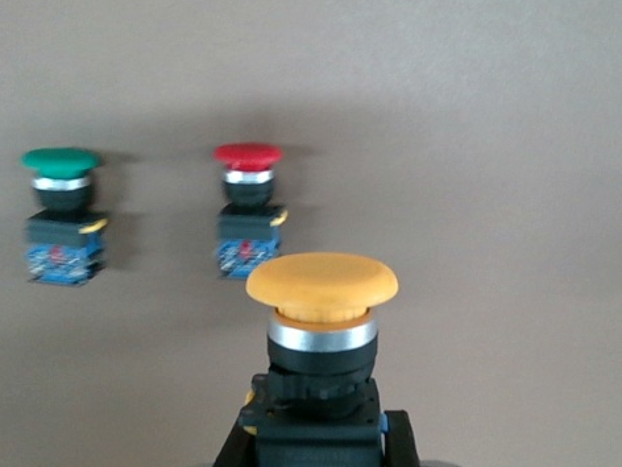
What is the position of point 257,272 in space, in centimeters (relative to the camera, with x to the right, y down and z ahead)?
(-1.4, 1.1, 14.0)

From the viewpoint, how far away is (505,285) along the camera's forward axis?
1.093 ft

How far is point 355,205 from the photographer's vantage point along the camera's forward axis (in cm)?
32.6

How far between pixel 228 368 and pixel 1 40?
24.5 centimetres

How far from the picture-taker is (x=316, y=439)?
131 millimetres

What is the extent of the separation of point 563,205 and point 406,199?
0.334 feet

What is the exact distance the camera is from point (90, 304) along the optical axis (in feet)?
1.17

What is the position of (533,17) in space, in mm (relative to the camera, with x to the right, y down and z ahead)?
(129, -125, 288)

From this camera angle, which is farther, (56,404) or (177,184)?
(56,404)

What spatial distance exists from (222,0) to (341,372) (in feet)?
0.80

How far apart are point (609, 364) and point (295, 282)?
12.39 inches

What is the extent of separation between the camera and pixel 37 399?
1.246ft

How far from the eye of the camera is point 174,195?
332 millimetres

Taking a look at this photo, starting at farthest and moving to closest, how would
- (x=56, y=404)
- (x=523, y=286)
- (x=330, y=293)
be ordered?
1. (x=56, y=404)
2. (x=523, y=286)
3. (x=330, y=293)

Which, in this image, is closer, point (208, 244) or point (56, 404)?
point (208, 244)

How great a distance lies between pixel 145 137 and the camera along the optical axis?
32.3 cm

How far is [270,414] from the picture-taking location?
13.7 centimetres

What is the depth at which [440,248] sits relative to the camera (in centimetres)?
32.9

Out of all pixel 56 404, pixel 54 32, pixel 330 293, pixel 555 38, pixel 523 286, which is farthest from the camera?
pixel 56 404

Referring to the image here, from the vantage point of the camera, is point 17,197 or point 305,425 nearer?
point 305,425

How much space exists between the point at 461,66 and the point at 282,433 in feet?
0.80

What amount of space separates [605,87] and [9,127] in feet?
1.19

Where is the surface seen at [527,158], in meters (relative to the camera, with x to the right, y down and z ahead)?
(0.136, -0.047, 0.310)
